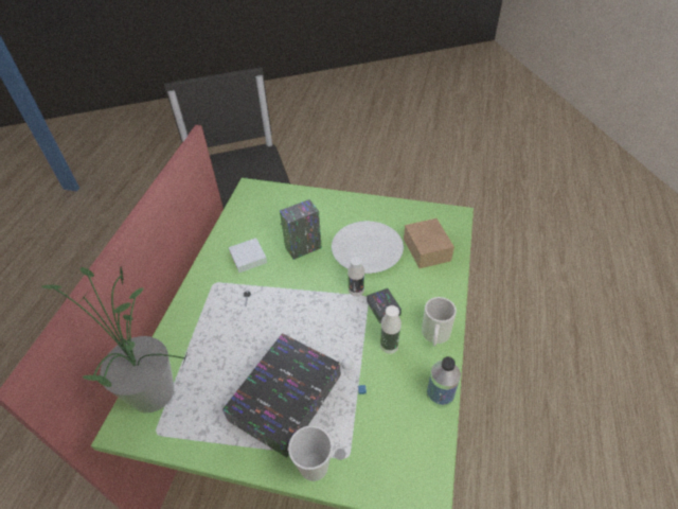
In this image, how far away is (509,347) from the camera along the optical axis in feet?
7.18

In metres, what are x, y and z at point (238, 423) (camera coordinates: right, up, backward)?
(-0.224, -0.378, -1.122)

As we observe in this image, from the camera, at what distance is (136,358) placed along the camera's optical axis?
1.13m

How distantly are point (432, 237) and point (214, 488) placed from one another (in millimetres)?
1209

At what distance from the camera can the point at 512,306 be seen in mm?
2333

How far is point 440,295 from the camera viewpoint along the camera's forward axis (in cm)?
139.6

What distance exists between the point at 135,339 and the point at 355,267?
564mm

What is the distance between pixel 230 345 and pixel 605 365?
64.57 inches

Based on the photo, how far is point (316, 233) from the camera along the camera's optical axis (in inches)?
57.98

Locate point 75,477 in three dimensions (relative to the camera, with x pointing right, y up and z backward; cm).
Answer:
(-97.5, -82.6, -186.0)

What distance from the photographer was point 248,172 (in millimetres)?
2325

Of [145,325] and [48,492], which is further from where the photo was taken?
[48,492]

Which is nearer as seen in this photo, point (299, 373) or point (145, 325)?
point (299, 373)

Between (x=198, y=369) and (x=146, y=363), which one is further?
(x=198, y=369)

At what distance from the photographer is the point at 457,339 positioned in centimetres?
129.7

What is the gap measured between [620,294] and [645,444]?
73.4 centimetres

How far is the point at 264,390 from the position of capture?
1.14m

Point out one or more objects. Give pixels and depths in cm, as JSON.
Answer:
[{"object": "box", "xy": [301, 228], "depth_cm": 142.6}, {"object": "bottle", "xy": [356, 277], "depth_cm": 134.1}, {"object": "plate", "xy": [368, 245], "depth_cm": 152.7}]
